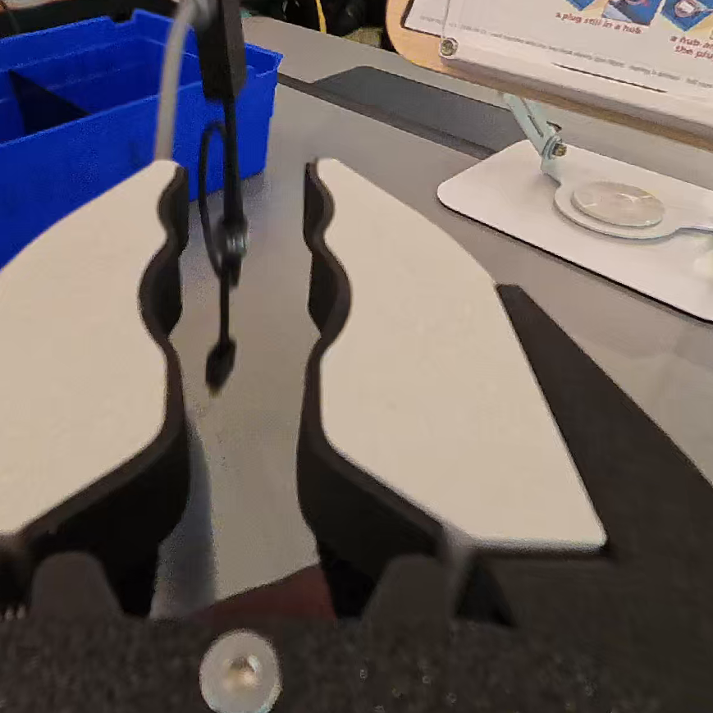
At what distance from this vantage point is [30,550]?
6.3cm

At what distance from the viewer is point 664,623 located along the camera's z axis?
0.067 m

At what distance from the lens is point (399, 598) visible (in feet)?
0.211

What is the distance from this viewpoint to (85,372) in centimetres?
7.7

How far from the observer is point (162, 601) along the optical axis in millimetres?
281

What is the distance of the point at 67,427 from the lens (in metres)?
0.072

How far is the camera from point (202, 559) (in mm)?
295
